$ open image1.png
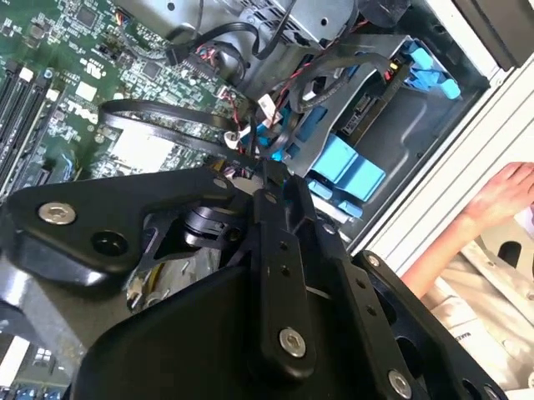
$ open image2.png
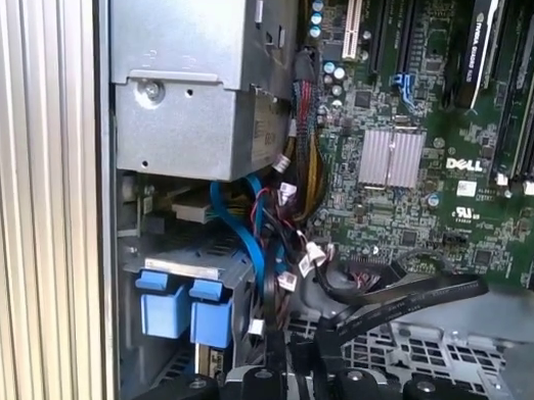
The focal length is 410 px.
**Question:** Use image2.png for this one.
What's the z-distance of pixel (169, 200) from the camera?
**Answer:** ~26.6 centimeters.

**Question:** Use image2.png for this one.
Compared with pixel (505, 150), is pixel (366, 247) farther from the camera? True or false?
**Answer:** True.

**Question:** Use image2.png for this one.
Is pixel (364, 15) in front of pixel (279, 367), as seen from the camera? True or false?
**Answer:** False.

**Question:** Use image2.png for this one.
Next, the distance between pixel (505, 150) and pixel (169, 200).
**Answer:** ~23.5 centimeters.

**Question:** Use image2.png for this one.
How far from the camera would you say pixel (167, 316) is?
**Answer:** ~22.9 centimeters.

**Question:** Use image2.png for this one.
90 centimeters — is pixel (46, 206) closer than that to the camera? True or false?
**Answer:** True.

